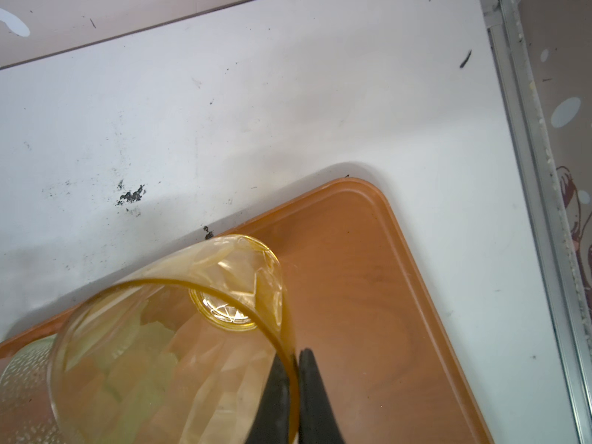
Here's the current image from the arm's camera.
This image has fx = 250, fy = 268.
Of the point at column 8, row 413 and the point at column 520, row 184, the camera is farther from the point at column 520, row 184.
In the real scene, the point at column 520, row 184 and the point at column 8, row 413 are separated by 0.379 m, point to point.
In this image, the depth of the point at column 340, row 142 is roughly 0.215 m.
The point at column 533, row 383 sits 0.202 m from the camera.
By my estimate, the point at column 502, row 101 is 0.207 m from the camera.
